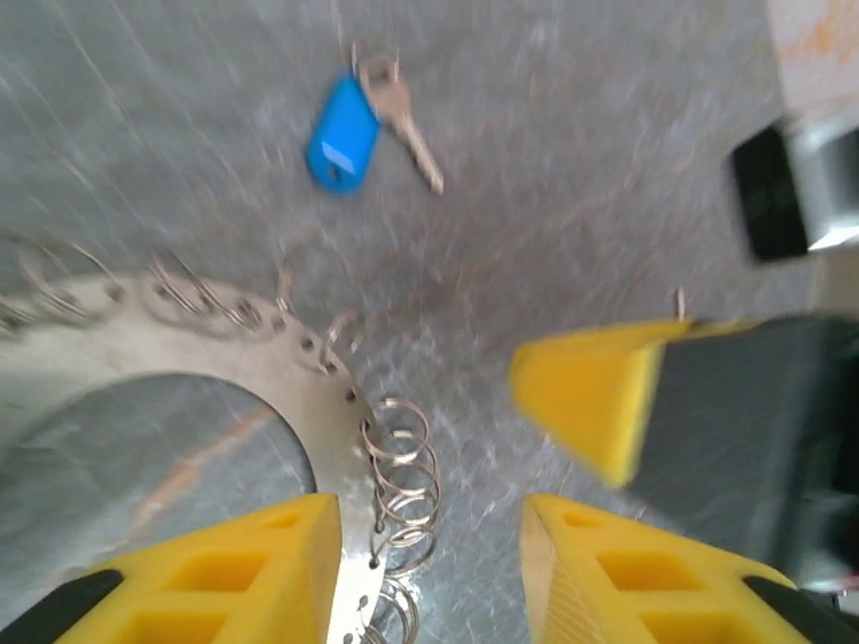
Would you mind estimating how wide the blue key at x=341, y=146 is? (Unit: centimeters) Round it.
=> 2 cm
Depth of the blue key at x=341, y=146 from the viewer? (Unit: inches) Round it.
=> 7 in
